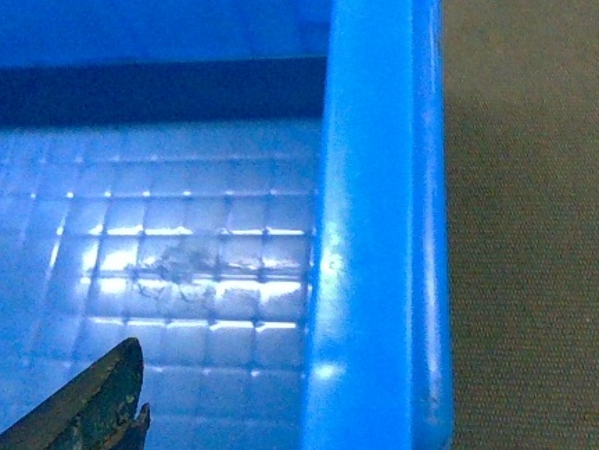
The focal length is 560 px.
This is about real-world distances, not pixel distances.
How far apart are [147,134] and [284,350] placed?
0.143 meters

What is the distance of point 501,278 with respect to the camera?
24.7cm

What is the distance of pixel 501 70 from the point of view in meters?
0.300

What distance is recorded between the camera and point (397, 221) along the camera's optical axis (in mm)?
85

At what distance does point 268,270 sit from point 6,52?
8.14 inches

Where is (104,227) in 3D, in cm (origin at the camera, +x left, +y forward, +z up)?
(9.8, 28.4, -0.1)

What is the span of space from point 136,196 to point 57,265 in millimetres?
51

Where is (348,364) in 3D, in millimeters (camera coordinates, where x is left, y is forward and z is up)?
(-7, 79, -20)

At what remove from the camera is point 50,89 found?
0.328 metres

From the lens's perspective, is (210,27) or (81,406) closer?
(81,406)

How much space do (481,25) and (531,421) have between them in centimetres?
21.8

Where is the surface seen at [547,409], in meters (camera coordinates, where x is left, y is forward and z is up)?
(-0.100, 0.220, -0.075)

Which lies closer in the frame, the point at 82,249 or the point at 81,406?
the point at 81,406

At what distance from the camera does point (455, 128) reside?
0.287 meters

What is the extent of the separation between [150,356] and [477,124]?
0.647 ft

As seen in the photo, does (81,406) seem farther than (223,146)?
No

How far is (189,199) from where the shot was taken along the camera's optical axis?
0.927 feet

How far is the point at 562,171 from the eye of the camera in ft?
0.873

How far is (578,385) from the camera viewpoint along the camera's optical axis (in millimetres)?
222

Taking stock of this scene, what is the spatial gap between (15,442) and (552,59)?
30.8cm

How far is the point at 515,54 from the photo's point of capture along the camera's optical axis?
0.996ft
